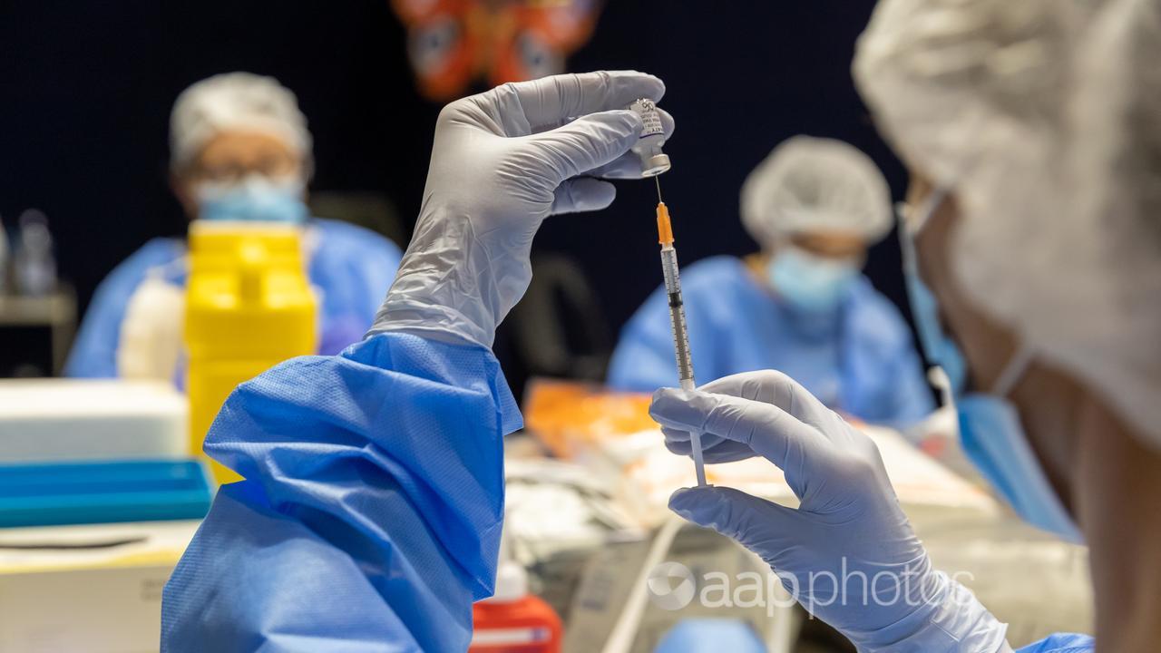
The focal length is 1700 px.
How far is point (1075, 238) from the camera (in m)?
0.614
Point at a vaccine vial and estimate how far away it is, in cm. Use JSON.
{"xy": [650, 139], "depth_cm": 81.4}
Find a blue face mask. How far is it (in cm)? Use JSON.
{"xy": [987, 409], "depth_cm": 67.8}
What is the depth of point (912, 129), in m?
0.662
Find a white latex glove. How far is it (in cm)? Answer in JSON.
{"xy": [510, 193], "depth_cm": 77.3}
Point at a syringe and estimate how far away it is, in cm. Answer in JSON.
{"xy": [677, 323], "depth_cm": 81.2}
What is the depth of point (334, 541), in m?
0.720
